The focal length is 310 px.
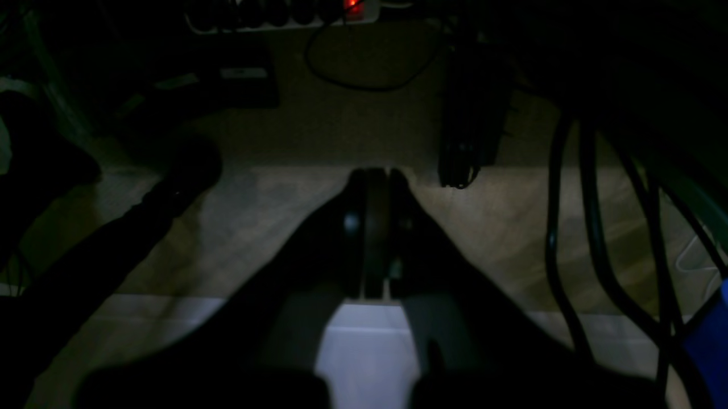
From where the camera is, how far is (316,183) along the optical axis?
2.804 ft

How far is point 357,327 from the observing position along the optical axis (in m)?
1.22

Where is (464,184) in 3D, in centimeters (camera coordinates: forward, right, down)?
(75.2, 23.0, -5.7)

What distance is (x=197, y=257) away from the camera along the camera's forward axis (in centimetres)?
111.2

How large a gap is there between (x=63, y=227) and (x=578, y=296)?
73.33 inches

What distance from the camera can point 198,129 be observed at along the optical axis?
0.78 m

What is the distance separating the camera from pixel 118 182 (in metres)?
0.91

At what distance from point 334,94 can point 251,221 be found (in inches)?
19.83

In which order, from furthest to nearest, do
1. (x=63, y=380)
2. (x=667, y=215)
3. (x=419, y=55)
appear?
1. (x=63, y=380)
2. (x=667, y=215)
3. (x=419, y=55)

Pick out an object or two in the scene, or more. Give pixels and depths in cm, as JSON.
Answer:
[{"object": "dim carpeted floor", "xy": [284, 216], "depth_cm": 94.6}, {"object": "power strip", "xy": [291, 24], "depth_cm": 48.0}]

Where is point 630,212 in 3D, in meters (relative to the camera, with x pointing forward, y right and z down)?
(0.867, 0.737, 0.014)

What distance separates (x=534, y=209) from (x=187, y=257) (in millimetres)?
1167

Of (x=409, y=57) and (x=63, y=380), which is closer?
(x=409, y=57)

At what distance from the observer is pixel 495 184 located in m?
0.81

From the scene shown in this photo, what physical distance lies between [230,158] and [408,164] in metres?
0.47

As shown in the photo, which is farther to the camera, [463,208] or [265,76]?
[463,208]

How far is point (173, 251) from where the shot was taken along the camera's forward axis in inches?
43.45

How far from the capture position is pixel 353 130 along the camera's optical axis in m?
0.74
